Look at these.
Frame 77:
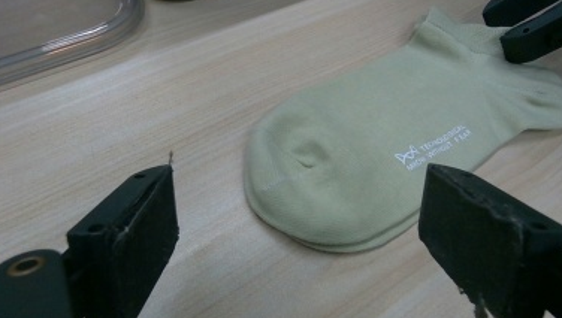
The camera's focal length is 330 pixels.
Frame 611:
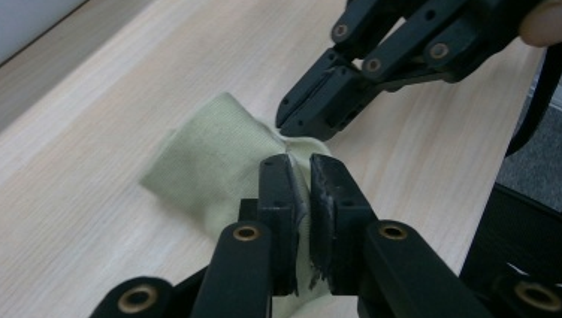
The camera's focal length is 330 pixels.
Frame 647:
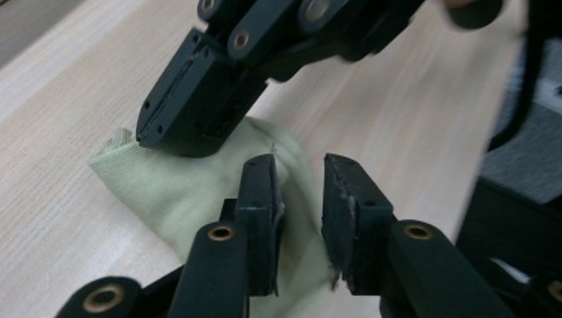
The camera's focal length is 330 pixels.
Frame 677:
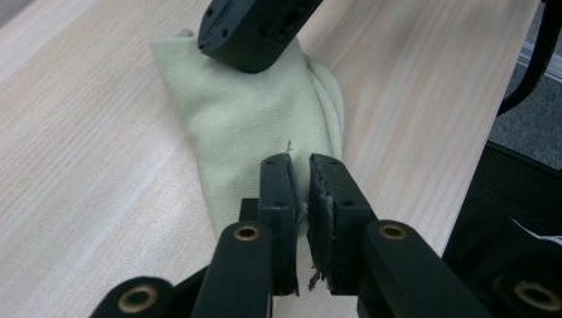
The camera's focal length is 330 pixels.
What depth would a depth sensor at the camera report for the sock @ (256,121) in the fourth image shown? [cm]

10.2 centimeters

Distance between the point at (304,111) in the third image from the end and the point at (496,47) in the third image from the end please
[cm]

6.9 centimeters

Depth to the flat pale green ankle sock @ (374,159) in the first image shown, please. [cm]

15.4 centimeters

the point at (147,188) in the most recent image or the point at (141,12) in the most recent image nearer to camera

The point at (147,188) in the most recent image

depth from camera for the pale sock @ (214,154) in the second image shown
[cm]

9.5 centimeters

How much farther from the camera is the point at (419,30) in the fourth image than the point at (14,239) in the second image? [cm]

3.4 centimeters

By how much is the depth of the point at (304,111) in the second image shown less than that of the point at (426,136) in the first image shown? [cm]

2.9 centimeters

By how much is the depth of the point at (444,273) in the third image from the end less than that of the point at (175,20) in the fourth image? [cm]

10.0 centimeters

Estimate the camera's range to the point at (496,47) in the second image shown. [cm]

10.6 centimeters

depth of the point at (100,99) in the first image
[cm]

15.6 centimeters

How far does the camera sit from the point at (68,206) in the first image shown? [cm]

12.7 centimeters

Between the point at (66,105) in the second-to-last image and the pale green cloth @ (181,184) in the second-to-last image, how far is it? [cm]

8.5 centimeters

